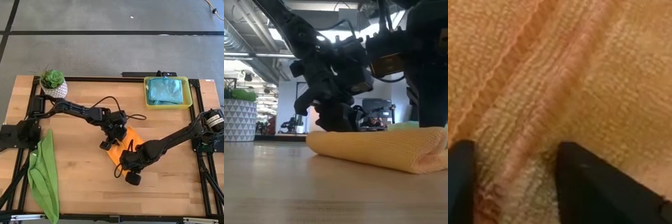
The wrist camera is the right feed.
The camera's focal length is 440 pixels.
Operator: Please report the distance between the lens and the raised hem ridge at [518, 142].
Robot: 0.108 m
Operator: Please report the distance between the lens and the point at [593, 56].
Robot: 0.116 m
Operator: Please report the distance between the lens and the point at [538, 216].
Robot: 0.107 m
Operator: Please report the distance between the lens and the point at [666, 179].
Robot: 0.114 m
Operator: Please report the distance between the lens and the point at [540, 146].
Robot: 0.110 m
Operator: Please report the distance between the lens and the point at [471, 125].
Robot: 0.108 m
